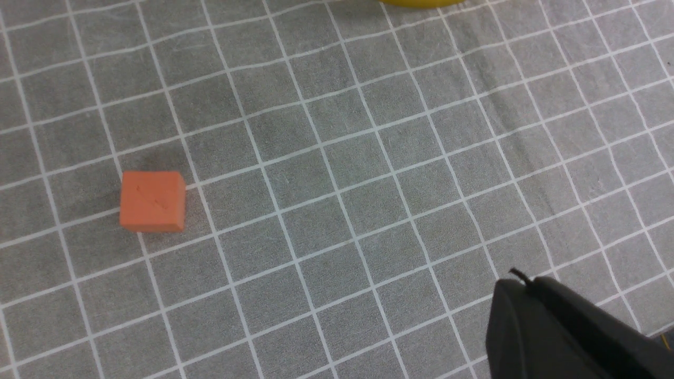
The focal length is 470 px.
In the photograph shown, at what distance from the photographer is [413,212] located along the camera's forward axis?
1.247ft

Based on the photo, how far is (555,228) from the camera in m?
0.401

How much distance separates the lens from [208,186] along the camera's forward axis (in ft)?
1.159

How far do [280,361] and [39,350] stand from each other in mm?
155

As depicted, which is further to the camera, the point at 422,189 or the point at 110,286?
the point at 422,189

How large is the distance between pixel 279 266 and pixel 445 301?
5.16 inches

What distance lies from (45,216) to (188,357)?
13.7cm

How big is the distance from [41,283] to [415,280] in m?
0.260

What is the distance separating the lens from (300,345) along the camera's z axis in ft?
1.114

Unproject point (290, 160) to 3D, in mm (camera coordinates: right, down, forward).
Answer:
(-39, -27, 371)

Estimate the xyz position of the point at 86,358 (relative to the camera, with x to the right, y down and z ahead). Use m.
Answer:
(-0.165, 0.106, 0.311)

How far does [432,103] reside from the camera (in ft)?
1.337

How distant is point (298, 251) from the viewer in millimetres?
355

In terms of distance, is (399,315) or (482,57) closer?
(399,315)

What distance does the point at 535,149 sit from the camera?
0.416 metres

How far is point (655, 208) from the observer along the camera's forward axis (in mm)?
425

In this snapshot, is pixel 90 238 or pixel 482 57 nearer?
pixel 90 238

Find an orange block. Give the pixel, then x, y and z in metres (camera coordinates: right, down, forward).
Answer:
[153,201], at (-0.121, 0.004, 0.310)
